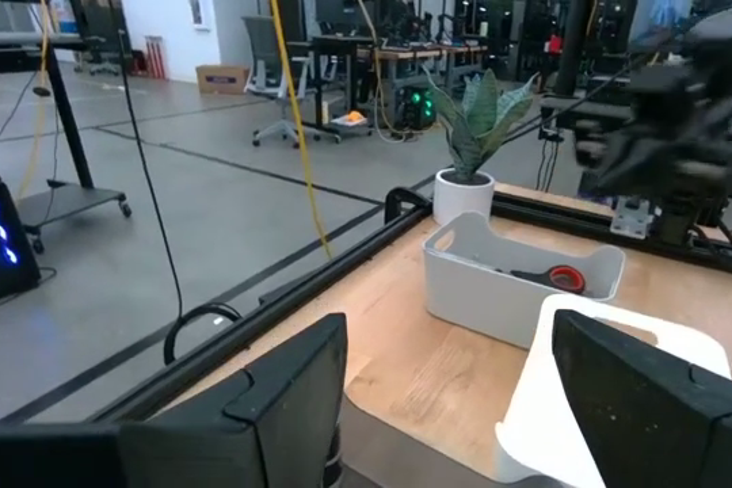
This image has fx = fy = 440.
Operator: Give me the depth of the black table frame rail @ [153, 393]. (Unit: millimetres) Digits only.
Robot: 360
Operator: Give the lateral move that would center the gripper on the black table frame rail @ [153, 393]. (Unit: millimetres)
Robot: left: 220
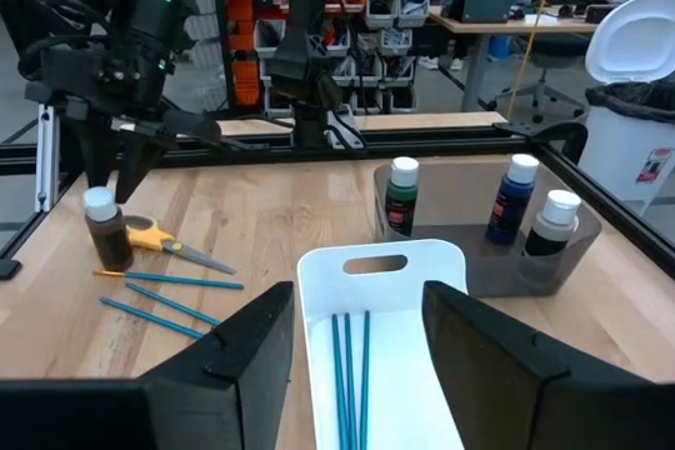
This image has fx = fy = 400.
Operator: Give me the depth of the white tray @ [411, 424]. (Unit: millimetres) Digits only.
Robot: 298
Operator: Give the lateral move that would center the gripper on the bottle @ [104, 213]. (Unit: millimetres)
Robot: left: 220
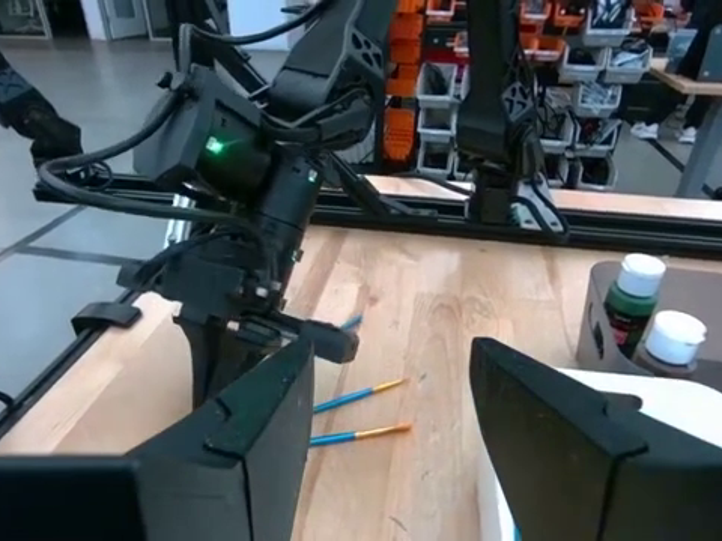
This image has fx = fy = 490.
Operator: Give me the depth of the bottle @ [634, 292]. (Unit: millimetres) Digits only.
Robot: 354
Operator: Give the lateral move that would center the gripper on the bottle @ [634, 292]. (Unit: millimetres)
Robot: right: 202
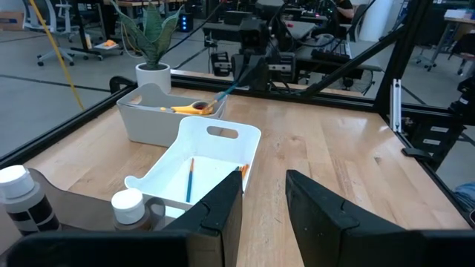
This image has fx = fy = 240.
Operator: Give me the depth of the bottle @ [24, 199]. (Unit: millimetres) Digits only.
Robot: 246
Operator: Give the lateral move that would center the gripper on the bottle @ [24, 199]. (Unit: millimetres)
Robot: left: 234
